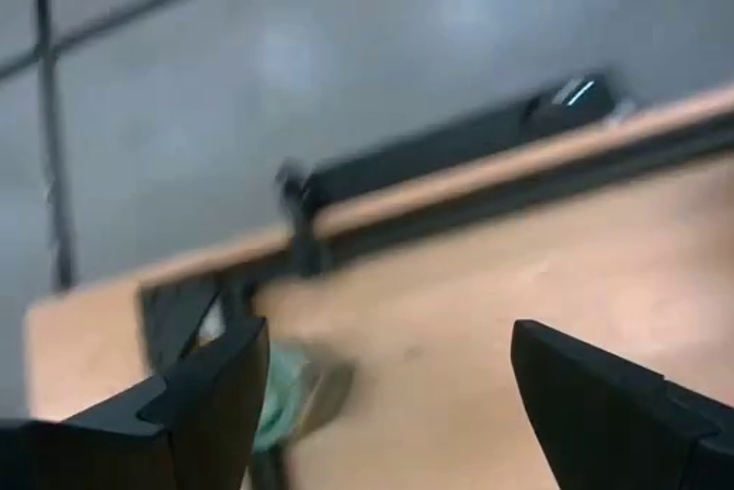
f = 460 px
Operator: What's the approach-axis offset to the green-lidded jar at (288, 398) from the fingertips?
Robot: 11.6 cm
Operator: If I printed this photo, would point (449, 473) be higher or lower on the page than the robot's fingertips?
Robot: lower
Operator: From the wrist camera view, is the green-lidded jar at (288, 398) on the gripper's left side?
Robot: yes
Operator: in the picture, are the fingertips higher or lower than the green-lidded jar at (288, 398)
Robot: higher
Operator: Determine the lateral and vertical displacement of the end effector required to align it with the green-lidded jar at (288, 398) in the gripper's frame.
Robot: left by 3.8 cm, down by 10.3 cm
